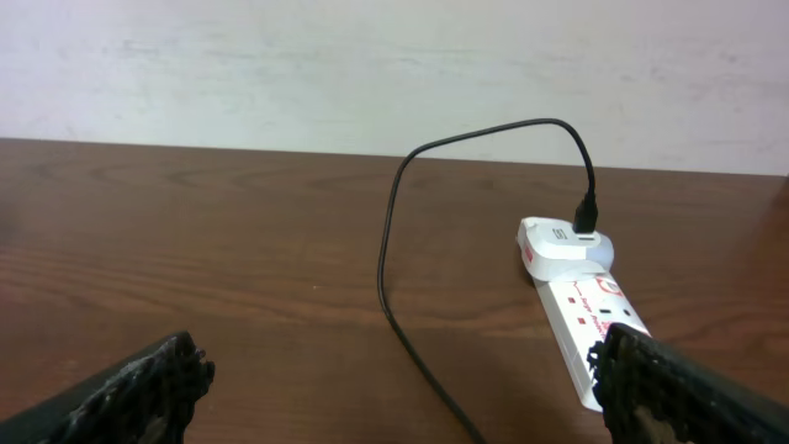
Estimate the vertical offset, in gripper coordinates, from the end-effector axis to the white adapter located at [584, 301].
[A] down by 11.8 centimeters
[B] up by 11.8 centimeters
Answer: A
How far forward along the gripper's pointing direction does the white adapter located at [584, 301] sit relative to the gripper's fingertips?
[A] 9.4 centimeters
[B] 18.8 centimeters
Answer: B
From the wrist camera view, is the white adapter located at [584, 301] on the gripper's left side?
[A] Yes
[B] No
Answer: B
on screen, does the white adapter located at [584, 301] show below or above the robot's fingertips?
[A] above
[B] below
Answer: A
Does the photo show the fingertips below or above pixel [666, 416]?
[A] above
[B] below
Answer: A
